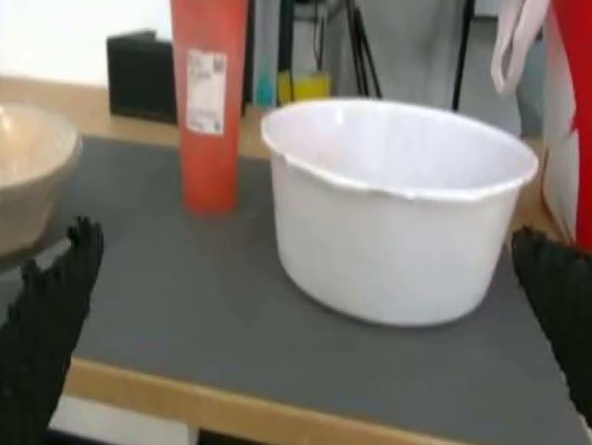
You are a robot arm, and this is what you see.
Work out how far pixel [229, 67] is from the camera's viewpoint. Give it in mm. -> ~487 millimetres
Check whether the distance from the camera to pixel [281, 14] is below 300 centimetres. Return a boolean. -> True
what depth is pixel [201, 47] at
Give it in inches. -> ~18.7 inches
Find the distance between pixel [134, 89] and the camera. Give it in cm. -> ~80.6 centimetres
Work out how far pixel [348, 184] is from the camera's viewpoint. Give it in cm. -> ~34.3 centimetres
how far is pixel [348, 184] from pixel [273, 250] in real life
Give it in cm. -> ~15.2 centimetres
